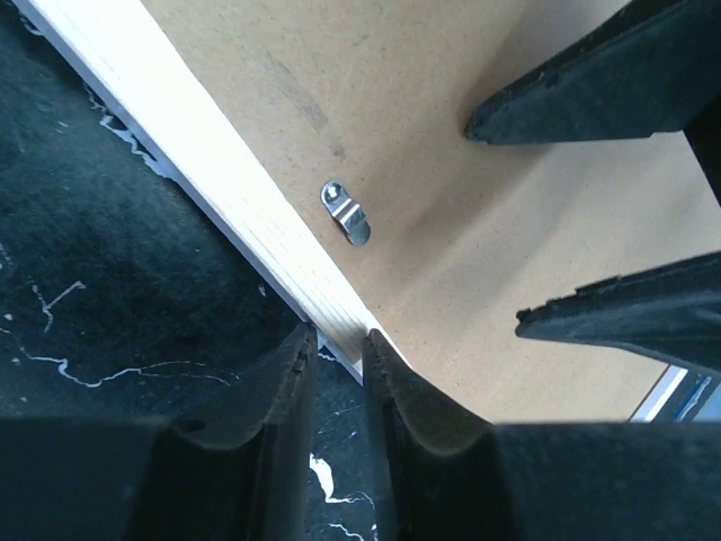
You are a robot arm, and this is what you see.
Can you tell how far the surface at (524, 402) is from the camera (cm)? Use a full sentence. In this image, the depth of the surface at (524, 402) is roughly 24.7 cm.
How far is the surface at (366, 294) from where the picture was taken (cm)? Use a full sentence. In camera coordinates, the surface at (366, 294) has a depth of 15.8 cm.
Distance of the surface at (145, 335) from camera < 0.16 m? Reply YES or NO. YES.
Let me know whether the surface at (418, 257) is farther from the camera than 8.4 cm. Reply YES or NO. YES.
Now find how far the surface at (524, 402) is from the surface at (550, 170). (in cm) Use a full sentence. The distance from the surface at (550, 170) to the surface at (524, 402) is 11.9 cm.
